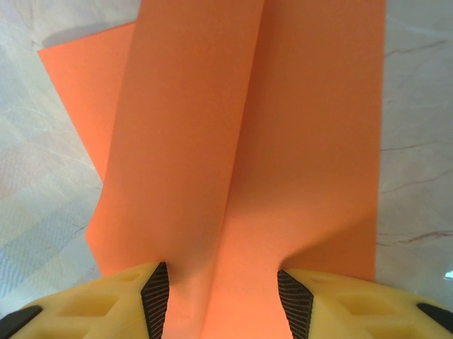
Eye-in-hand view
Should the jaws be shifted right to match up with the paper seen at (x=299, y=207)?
Yes

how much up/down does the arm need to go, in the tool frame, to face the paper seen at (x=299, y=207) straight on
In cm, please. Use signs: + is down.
-3.4

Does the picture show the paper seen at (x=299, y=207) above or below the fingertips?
Above

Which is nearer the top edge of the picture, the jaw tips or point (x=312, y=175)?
Point (x=312, y=175)

